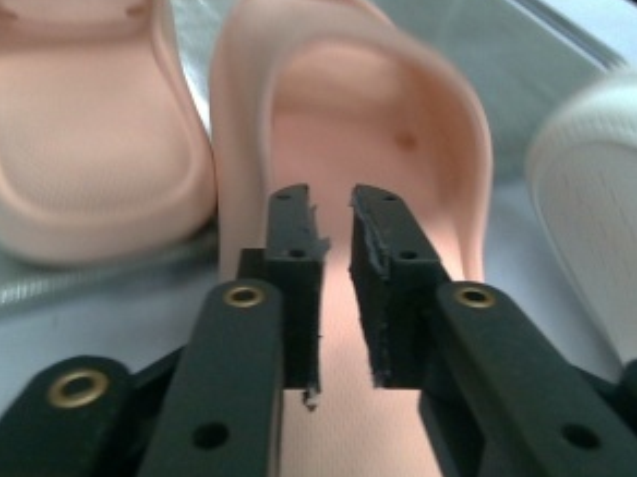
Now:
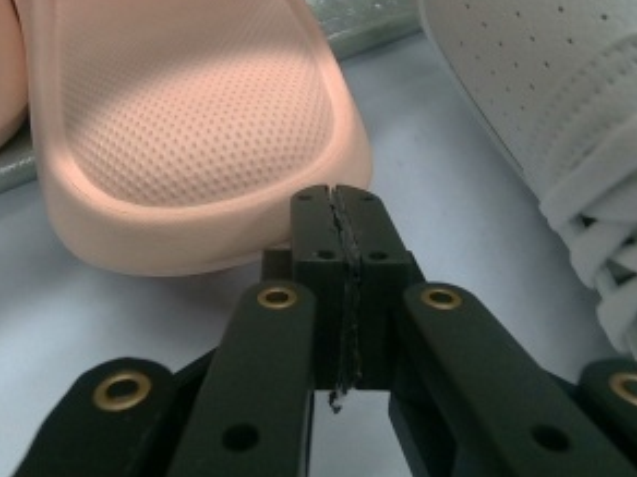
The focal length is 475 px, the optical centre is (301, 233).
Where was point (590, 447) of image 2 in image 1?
on the gripper
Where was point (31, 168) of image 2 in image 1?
[209, 251]
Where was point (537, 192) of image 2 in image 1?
[614, 335]
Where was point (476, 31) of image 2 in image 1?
[580, 211]
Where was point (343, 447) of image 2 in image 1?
out of view
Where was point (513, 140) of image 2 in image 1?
[597, 292]
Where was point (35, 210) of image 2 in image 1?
[210, 285]
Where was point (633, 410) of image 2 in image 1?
on the gripper
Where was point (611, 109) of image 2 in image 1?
out of view
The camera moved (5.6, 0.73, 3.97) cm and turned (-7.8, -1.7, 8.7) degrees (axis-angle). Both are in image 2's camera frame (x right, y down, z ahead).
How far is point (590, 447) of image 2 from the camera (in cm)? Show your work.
Match in image 1: it moves with the camera, so can't triangulate
Estimated depth ≈ 4.8 cm
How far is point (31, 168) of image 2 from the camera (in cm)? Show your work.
Match in image 1: (209, 251)
Lens distortion: small
Without the rotation = (209, 251) rotated by (7.8, 1.7, -8.7) degrees = (222, 199)
Parallax in x = 222 - 31 = 191 px
Pixels from centre = 222 - 301 = -79 px
Depth = (focal length * move right - pixels from centre * move ahead) / parallax = (475 * 5.6 - (-79) * 3.97) / 191 = (2660 - (-313.63)) / 191 = 2973.63 / 191 = 15.6 cm
